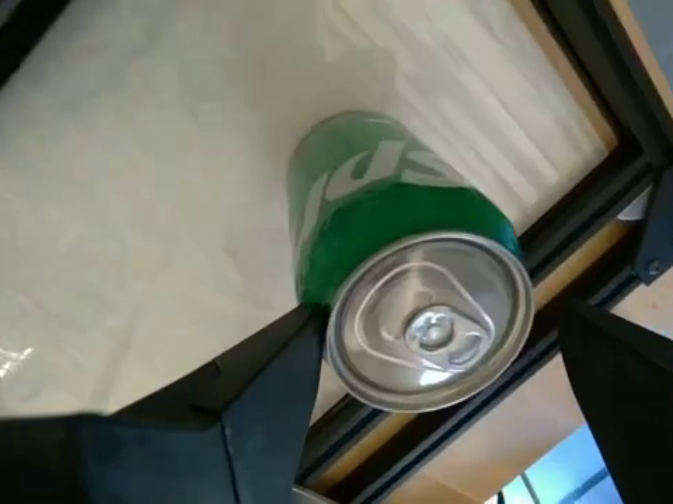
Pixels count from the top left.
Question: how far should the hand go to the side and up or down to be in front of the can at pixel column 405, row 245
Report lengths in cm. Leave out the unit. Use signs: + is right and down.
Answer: (-0.9, -2.1)

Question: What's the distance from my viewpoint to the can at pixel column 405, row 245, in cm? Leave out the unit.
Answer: 10.1

